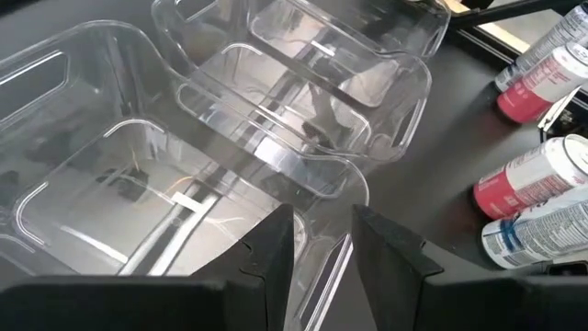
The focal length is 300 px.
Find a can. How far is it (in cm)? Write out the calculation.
Position in the image: (558, 74)
Opposite edges: (534, 68), (559, 99)
Size in the image = sqrt((559 - 534)**2 + (99 - 68)**2) = 40 px
Actual size ~ 6.1 cm
Depth = focal length * actual size / size in the image = 300 * 6.1 / 40 = 45.8 cm
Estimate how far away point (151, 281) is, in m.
0.034
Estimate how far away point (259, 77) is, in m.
0.398
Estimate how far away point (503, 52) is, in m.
0.578
